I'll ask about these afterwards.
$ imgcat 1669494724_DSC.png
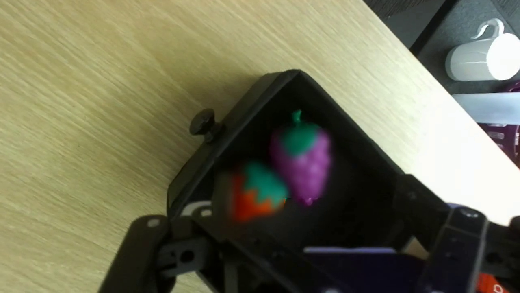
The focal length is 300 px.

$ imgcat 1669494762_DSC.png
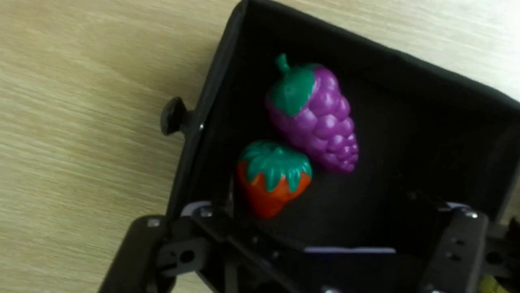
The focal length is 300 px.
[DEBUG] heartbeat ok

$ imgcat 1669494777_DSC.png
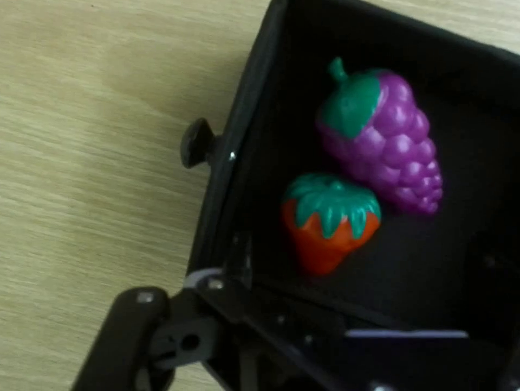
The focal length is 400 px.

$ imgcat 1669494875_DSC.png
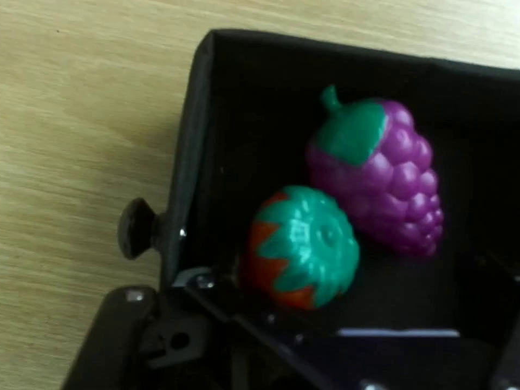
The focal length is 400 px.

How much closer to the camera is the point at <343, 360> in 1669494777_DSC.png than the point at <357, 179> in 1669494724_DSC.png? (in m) 0.213 metres
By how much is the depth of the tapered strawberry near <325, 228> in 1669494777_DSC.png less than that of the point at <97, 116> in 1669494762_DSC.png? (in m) 0.032 metres
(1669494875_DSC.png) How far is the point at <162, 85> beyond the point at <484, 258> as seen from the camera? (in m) 0.056 metres
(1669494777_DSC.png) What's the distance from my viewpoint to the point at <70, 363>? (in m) 0.238 metres
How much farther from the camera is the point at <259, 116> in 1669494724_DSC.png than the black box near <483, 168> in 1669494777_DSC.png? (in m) 0.047 metres
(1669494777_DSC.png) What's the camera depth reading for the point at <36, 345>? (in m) 0.238 metres
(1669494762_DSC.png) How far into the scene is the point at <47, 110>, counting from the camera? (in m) 0.202 metres
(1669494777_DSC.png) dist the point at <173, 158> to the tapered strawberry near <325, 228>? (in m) 0.096 metres
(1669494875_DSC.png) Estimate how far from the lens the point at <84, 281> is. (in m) 0.183 metres
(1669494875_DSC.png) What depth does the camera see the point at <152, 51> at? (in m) 0.195 metres
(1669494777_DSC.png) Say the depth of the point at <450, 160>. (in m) 0.205 metres
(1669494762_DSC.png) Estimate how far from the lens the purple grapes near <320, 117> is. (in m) 0.160 metres
